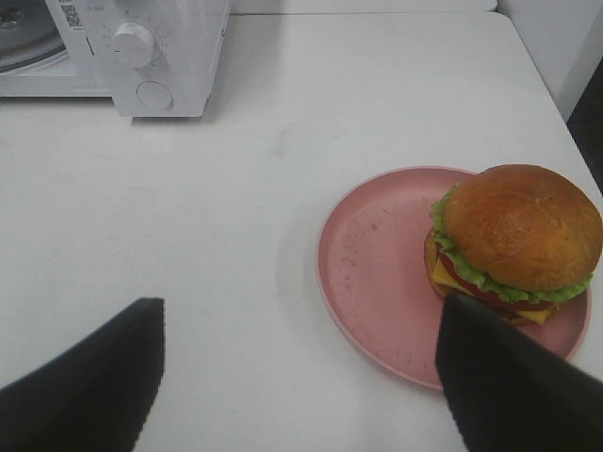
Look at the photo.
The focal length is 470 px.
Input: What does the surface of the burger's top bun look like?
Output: The top bun looks smooth and slightly shiny, with browned patches.
Input: Which is nearest the camera out of the pink dish @ 377,273 and the counter @ 284,188? Tell me briefly.
Output: The pink dish, by the look of it.
Input: Measure the straight-line distance from the spot at pixel 146,313 to the counter @ 284,188. [cm] Tell me briefly.
Output: approx 36.8 cm
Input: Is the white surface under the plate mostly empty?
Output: Yes, it's mostly empty.
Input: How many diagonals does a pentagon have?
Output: A pentagon has five diagonals.
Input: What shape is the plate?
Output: The plate is round.
